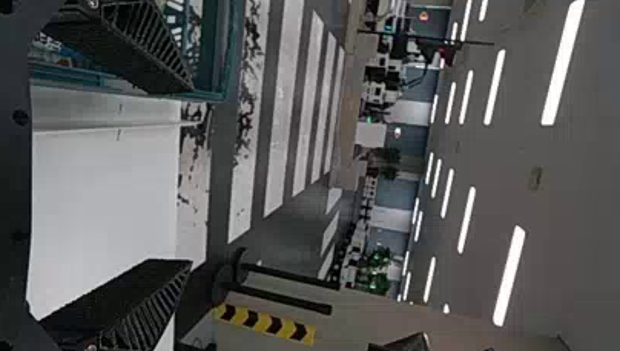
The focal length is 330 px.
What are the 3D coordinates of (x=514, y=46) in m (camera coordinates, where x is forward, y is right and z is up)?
(5.030, 3.121, 1.970)

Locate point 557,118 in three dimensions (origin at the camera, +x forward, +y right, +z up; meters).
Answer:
(3.341, 2.510, 0.577)

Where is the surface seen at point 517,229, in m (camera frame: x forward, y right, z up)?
(3.755, 2.363, -0.611)

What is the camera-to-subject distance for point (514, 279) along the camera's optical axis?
12.054 feet

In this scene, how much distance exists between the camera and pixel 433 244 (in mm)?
8818

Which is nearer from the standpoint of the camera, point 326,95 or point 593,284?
point 593,284

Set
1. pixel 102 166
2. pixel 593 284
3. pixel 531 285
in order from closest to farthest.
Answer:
pixel 102 166, pixel 593 284, pixel 531 285

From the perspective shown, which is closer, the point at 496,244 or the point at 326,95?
the point at 496,244

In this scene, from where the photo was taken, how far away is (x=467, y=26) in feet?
29.330

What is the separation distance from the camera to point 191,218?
2.038m

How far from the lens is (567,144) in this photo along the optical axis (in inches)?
121.53

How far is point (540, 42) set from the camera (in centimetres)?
407.9

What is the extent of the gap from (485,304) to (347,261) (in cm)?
535.9

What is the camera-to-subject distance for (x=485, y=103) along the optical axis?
20.024 feet

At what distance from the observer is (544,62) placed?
3879 millimetres

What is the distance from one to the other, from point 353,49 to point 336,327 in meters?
5.152

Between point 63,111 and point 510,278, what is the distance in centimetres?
441.4

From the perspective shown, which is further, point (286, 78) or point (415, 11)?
point (415, 11)

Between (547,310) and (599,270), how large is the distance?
0.771m

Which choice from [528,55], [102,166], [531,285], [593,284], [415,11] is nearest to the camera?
[102,166]

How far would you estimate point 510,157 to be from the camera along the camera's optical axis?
446.6cm

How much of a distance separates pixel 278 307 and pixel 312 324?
0.991 feet

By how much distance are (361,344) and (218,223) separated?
4.405 feet
